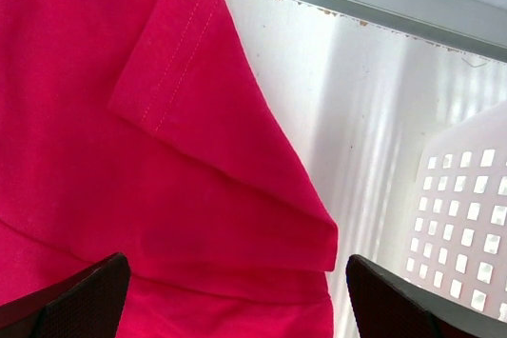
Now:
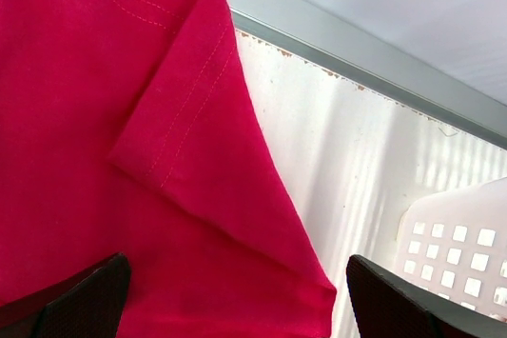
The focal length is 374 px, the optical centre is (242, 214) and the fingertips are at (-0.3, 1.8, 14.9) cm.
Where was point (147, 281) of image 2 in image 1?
[152, 220]
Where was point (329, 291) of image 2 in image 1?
[331, 227]
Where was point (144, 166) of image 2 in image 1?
[138, 112]
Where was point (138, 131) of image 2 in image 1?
[133, 83]
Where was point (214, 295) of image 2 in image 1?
[215, 232]
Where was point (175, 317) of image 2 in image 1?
[180, 256]
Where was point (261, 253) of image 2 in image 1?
[260, 192]
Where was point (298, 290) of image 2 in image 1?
[299, 227]
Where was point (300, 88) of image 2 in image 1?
[294, 29]
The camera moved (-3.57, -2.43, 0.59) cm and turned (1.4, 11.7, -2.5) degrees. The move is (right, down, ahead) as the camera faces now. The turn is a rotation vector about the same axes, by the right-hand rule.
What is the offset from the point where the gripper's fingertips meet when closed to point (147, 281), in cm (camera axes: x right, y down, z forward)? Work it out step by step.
Same point in image 1: (152, 220)
Lens distortion: small
Corrected for the turn = (152, 220) rotated by (-1.4, -11.7, 2.5) degrees = (65, 224)
Parallax in x = 65 - 147 = -82 px
Pixels from centre = 65 - 242 = -177 px
Depth = (focal length * move right - pixels from centre * move ahead) / parallax = (374 * (-3.57) - (-177) * 0.59) / (-82) = (-1335.18 - (-104.43)) / (-82) = -1230.75 / (-82) = 15.0 cm
Right of the camera = (x - centre x) * depth / focal length = (147 - 242) * 15.0 / 374 = -3.8 cm
Down from the camera = (y - centre y) * depth / focal length = (281 - 214) * 15.0 / 374 = 2.7 cm
Offset = (right, down, depth) - fingertips = (-3.8, 2.7, 15.0) - (-0.3, 1.8, 14.9) = (-3.5, 0.9, 0.1) cm
Between the fingers? maybe
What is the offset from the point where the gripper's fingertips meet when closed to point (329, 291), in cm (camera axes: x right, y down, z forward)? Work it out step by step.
Same point in image 1: (331, 227)
Lens distortion: small
Corrected for the turn = (331, 227) rotated by (-1.4, -11.7, 2.5) degrees = (252, 238)
Parallax in x = 252 - 329 = -77 px
Pixels from centre = 252 - 242 = 10 px
Depth = (focal length * move right - pixels from centre * move ahead) / parallax = (374 * (-3.57) - 10 * 0.59) / (-77) = (-1335.18 - 5.9) / (-77) = -1341.08 / (-77) = 17.4 cm
Right of the camera = (x - centre x) * depth / focal length = (329 - 242) * 17.4 / 374 = 4.0 cm
Down from the camera = (y - centre y) * depth / focal length = (291 - 214) * 17.4 / 374 = 3.6 cm
Offset = (right, down, depth) - fingertips = (4.0, 3.6, 17.4) - (-0.3, 1.8, 14.9) = (4.3, 1.8, 2.5) cm
Between the fingers? no
